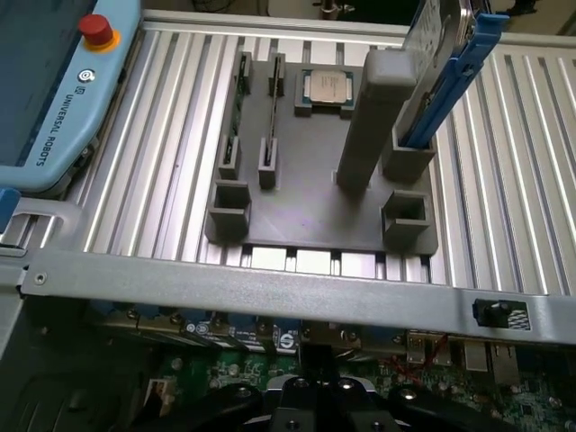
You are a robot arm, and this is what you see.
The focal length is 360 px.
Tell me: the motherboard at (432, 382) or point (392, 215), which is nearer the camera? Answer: The motherboard at (432, 382) is closest.
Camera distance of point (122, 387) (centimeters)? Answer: That's 21.4 centimeters.
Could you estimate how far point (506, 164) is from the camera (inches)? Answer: Looks like 14.3 inches.
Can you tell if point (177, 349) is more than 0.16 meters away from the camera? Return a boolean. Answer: True
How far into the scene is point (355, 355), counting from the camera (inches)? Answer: Looks like 7.3 inches.
